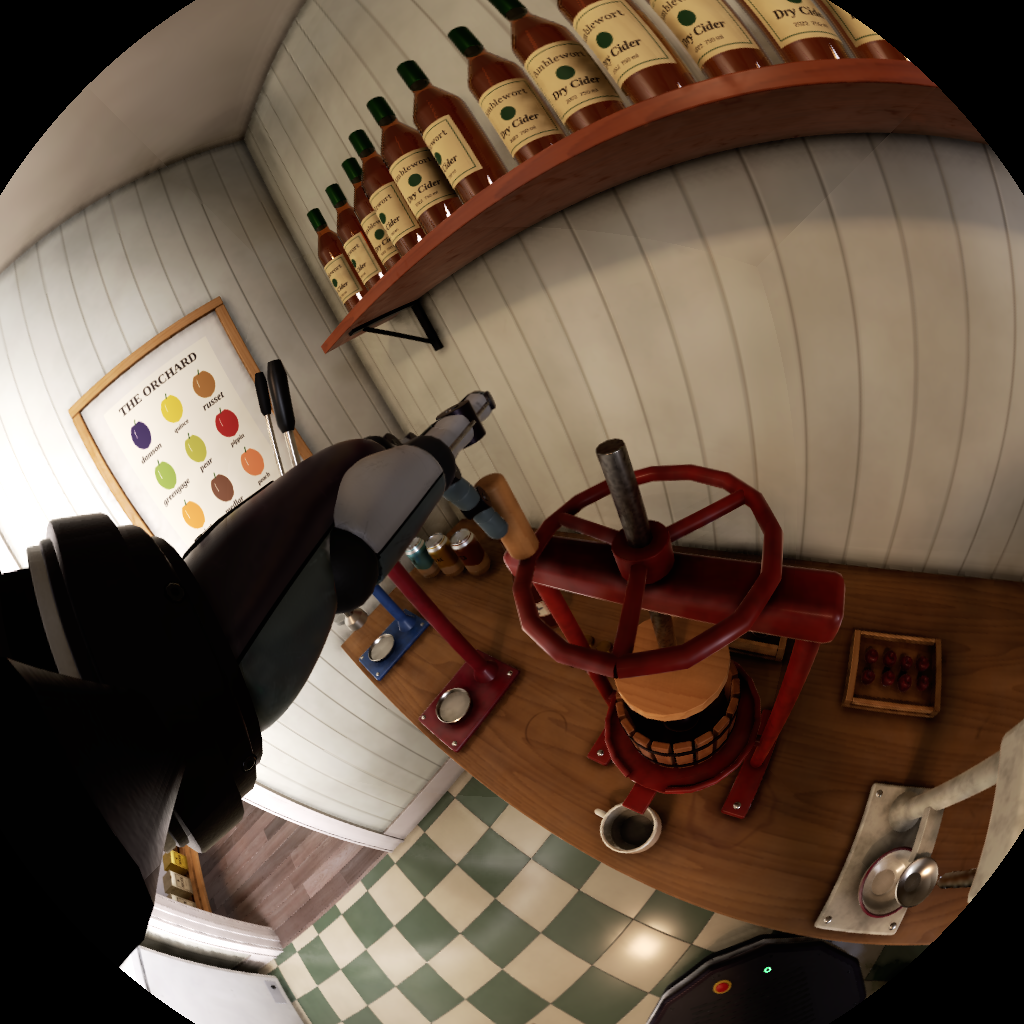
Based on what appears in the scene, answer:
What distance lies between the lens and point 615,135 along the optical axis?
169 mm

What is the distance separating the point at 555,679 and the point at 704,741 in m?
0.375

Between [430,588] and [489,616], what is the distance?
26.5 cm

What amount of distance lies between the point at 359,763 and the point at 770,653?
131.8 cm

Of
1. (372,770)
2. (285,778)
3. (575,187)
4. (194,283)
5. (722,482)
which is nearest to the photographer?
(722,482)

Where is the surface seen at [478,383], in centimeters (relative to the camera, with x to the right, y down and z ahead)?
(-7.4, -28.4, 76.6)

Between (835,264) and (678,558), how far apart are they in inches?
16.85

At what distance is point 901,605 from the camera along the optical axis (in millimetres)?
335

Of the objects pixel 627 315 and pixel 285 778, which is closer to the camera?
pixel 627 315

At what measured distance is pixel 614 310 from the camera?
1.565ft

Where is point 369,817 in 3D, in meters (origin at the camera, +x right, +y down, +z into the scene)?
(-0.578, 1.240, 1.023)

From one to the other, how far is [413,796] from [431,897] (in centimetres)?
49.2

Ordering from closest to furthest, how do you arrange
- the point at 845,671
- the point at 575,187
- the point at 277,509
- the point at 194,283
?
1. the point at 277,509
2. the point at 575,187
3. the point at 845,671
4. the point at 194,283

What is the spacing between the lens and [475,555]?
0.915m

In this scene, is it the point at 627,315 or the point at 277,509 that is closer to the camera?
the point at 277,509

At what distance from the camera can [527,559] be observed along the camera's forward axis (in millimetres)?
241

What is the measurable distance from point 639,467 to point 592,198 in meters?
0.476

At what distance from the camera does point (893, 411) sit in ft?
0.920

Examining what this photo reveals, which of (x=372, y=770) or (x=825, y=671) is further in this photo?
(x=372, y=770)

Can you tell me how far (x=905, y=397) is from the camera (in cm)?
25.6

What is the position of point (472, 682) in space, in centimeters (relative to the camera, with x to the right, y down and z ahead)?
(-7.8, 33.6, 65.9)

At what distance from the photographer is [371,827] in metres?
1.024

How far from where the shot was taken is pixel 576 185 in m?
0.291
